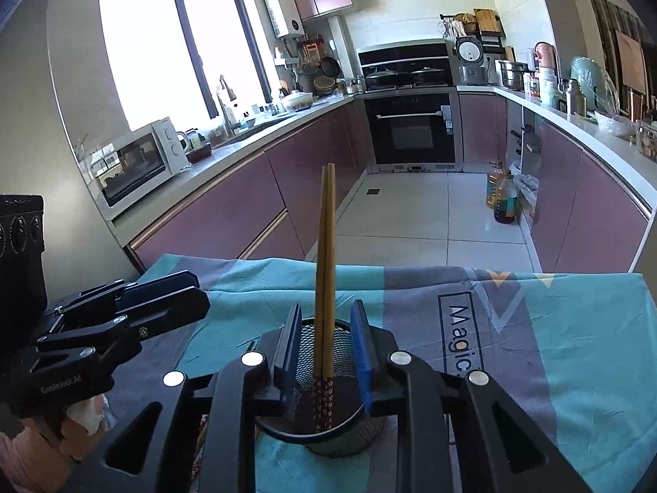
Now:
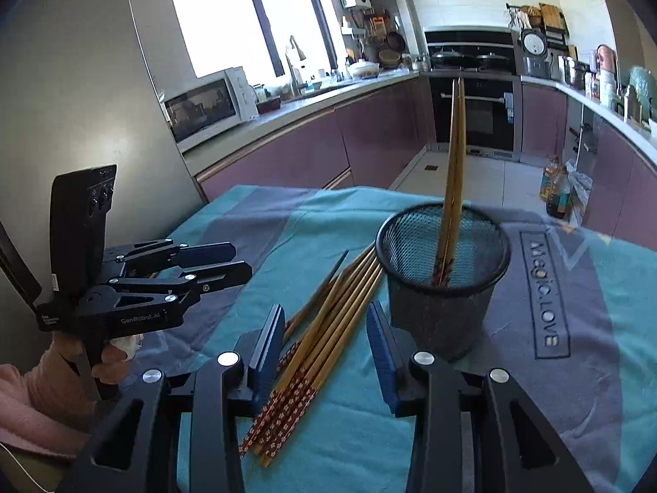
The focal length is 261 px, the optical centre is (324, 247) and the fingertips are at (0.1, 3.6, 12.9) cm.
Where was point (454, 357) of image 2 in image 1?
[354, 452]
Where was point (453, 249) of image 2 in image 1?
[330, 366]
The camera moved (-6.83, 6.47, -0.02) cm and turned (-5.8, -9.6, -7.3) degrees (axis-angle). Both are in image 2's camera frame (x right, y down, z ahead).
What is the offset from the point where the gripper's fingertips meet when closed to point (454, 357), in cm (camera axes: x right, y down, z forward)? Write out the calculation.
In image 1: (354, 452)
Lens distortion: too large to triangulate
Depth by eye: about 17.0 cm
Right of the camera: about 10.1 cm
Down from the camera: about 8.5 cm
Offset = (right, down, depth) - fingertips = (10.1, 8.5, 17.0) - (0.1, 3.6, 12.9) = (10.0, 4.9, 4.1) cm
Is that point where the fingertips would close? no
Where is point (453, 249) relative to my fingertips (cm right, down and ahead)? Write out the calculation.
In image 1: (330, 366)
Lens distortion: too large to triangulate
Depth by eye: about 16.4 cm
Right of the camera: about 8.9 cm
Down from the camera: about 0.1 cm
Offset = (right, down, depth) - fingertips = (8.9, 0.1, 16.4) - (0.1, 3.6, 12.9) = (8.8, -3.5, 3.5) cm
Is that point where the fingertips would close? no
